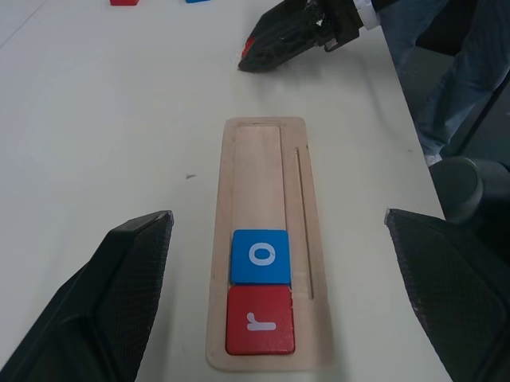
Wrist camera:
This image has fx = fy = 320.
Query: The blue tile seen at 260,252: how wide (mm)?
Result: 31 millimetres
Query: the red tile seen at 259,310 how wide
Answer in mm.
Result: 31 millimetres
